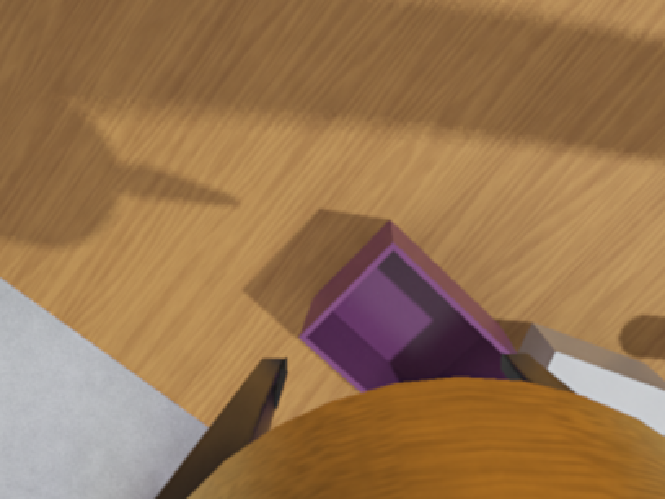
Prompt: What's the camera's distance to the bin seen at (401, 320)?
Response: 33.9 centimetres.

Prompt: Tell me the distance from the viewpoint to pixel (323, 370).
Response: 35.5 centimetres.

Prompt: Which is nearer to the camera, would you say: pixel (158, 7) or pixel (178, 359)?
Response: Pixel (158, 7).

